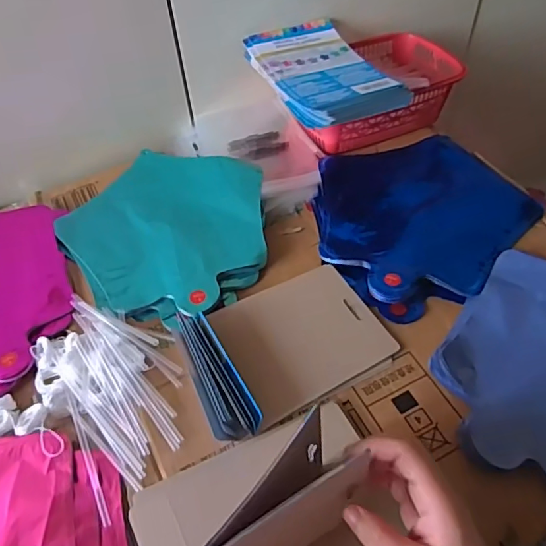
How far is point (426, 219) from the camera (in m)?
0.562
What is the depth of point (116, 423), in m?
0.432
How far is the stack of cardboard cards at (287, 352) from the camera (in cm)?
45.9
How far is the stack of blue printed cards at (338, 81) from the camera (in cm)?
61.1
